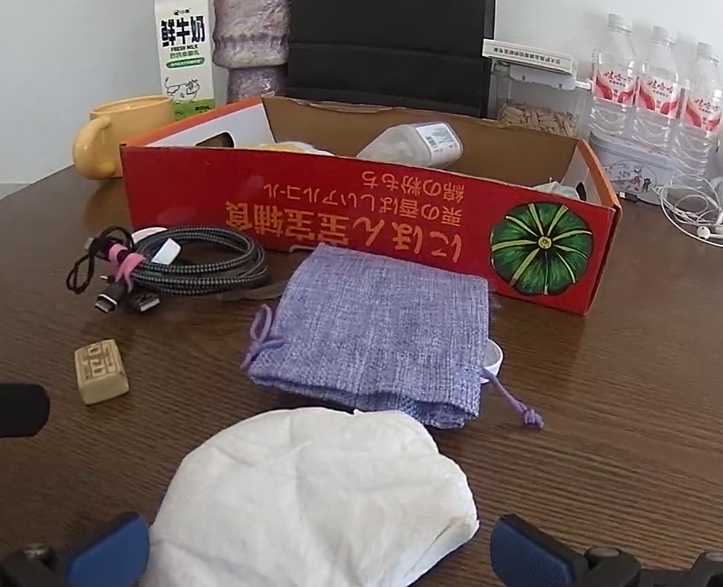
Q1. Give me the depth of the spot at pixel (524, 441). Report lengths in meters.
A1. 0.207 m.

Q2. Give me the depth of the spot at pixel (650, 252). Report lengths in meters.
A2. 0.418 m.

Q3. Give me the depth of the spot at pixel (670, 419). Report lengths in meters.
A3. 0.225 m.

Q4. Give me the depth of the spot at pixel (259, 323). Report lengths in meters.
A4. 0.229 m.

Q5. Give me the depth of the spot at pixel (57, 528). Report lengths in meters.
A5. 0.152 m.

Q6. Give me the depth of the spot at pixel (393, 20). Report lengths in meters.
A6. 0.594 m.

